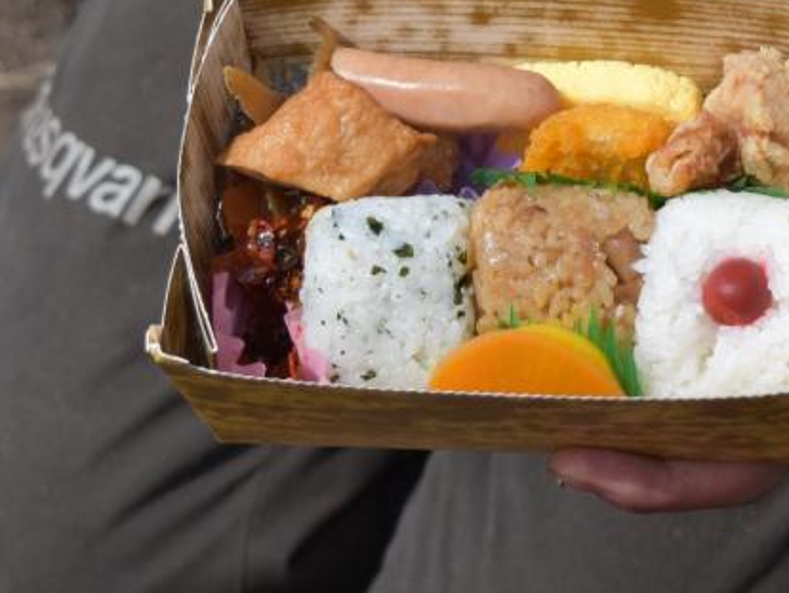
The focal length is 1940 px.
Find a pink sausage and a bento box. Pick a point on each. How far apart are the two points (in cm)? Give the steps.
Pink sausage: at (448, 92), depth ≈ 49.8 cm
Bento box: at (494, 39), depth ≈ 51.9 cm
Offset in the image plane ≈ 1.9 cm
Depth offset = 51.9 − 49.8 = 2.1 cm
Distance = √(offset in the image plane² + depth offset²) = √(1.9² + 2.1²) = 2.8 cm
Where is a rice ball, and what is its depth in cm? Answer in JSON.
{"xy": [685, 317], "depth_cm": 47.1}
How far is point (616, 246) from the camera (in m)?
0.479
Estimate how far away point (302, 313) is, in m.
0.483
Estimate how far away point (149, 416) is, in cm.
62.3
